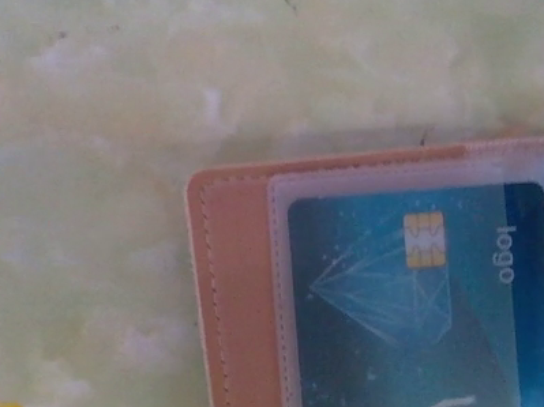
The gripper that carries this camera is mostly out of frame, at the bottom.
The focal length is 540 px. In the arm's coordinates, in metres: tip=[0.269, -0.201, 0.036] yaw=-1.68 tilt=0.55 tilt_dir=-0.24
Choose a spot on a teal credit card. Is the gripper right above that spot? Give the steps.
Teal credit card: at (426, 346)
Spot straight below the gripper: (287, 375)
Offset right in the picture ≈ 0.029 m
Offset up in the picture ≈ 0.006 m
Picture right, in the arm's axes = (cos(yaw), sin(yaw)) = (cos(-1.68), sin(-1.68)) = (-0.109, -0.994)
Picture up, in the arm's axes = (-sin(yaw), cos(yaw)) = (0.994, -0.109)
Move = offset right · picture right + offset up · picture up = 0.029 · (-0.109, -0.994) + 0.006 · (0.994, -0.109) = (0.003, -0.029) m
Target = tip + move = (0.269, -0.201) + (0.003, -0.029) = (0.272, -0.230) m
Length of the move = √(0.003² + (-0.029)²) = 0.029 m
Lined up (within 0.02 m)? 0.029 ≥ 0.02, so no
